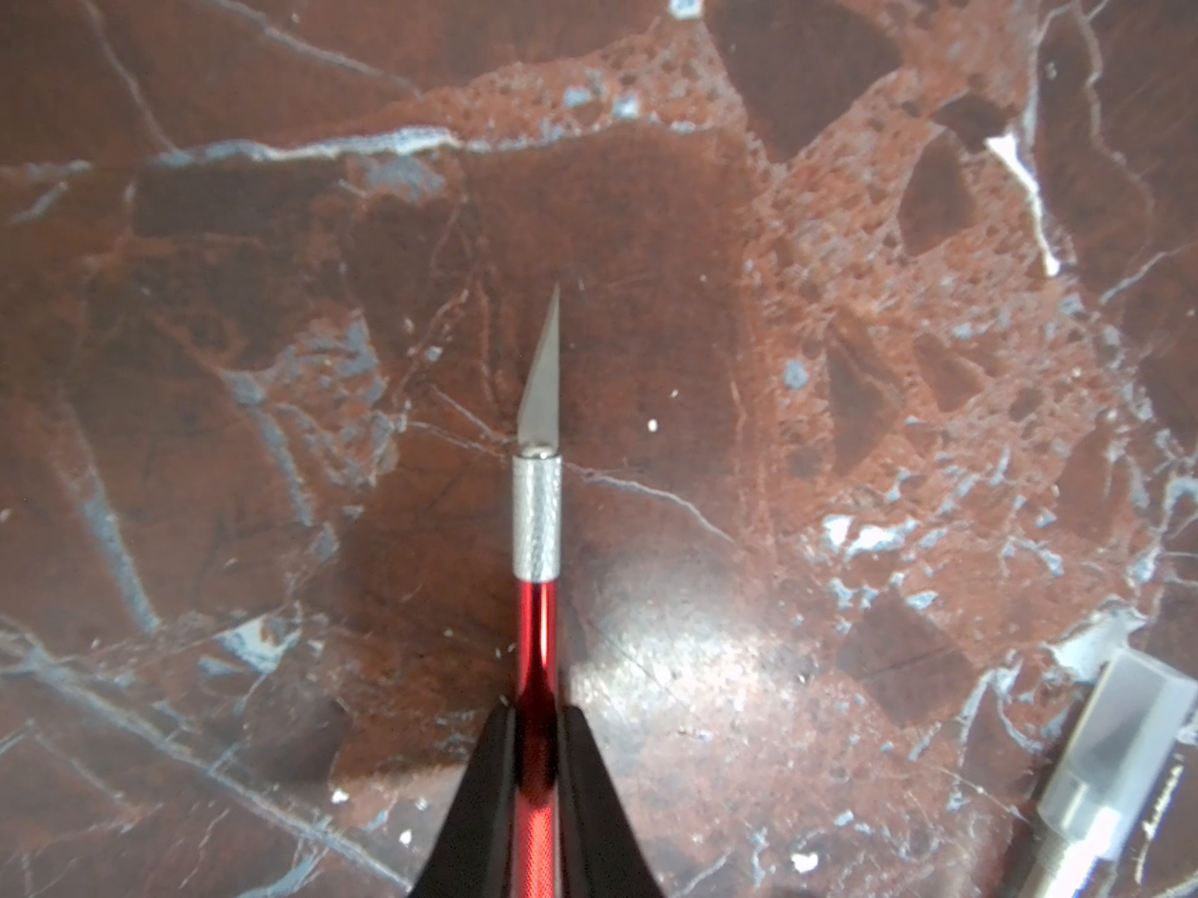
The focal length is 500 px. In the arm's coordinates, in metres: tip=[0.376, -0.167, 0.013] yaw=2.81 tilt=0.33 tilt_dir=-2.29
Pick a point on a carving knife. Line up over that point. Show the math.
Carving knife: pixel (536, 622)
Spot straight below the gripper: (535, 731)
Gap right in the image ≈ 0.000 m
Gap up in the image ≈ 0.022 m
Image right, in the arm's axes = (cos(yaw), sin(yaw)) = (cos(2.81), sin(2.81)) = (-0.946, 0.326)
Image up, in the arm's axes = (-sin(yaw), cos(yaw)) = (-0.326, -0.946)
Move = gap right × image right + gap up × image up = 0.000 × (-0.946, 0.326) + 0.022 × (-0.326, -0.946) = (-0.007, -0.021) m
Target = tip + move = (0.376, -0.167) + (-0.007, -0.021) = (0.369, -0.188) m
Distance to move = √((-0.007)² + (-0.021)²) = 0.022 m
Lined up before the move (within 0.02 m)? 0.022 ≥ 0.02, so no
